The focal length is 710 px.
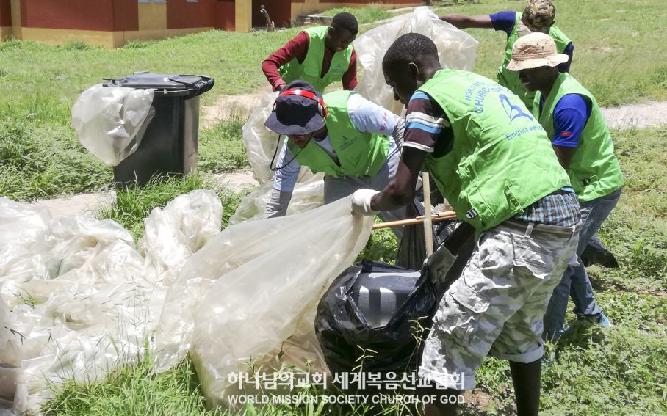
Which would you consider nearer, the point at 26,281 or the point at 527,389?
the point at 527,389

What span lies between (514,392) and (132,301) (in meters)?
1.83

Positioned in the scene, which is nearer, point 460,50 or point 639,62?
point 460,50

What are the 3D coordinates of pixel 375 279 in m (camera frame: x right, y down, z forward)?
(0.16, 0.28, 2.75)

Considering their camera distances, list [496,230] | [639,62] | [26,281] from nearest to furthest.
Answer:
[496,230], [26,281], [639,62]

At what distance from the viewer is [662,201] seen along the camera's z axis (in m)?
5.58

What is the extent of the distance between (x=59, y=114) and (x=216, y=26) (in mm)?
14006

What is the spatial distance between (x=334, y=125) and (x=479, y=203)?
1364mm

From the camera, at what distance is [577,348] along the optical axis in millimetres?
3452

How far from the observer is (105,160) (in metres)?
5.05

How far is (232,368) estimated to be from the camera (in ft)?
9.01

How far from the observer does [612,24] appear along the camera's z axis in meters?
16.4

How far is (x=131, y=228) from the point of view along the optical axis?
4770mm

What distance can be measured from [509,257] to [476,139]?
16.3 inches

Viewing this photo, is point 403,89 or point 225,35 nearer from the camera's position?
point 403,89

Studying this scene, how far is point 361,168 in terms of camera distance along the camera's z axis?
3.79 metres

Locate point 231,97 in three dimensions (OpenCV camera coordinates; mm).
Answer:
(-1531, -1658, 10595)

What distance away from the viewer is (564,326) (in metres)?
3.71

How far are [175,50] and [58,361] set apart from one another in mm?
14187

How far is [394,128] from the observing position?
3.63 m

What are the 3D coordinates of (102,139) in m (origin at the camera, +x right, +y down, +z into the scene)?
(-1.60, -0.48, 4.92)

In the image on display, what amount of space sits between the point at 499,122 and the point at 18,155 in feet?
16.8

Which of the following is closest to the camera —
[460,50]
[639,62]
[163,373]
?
[163,373]
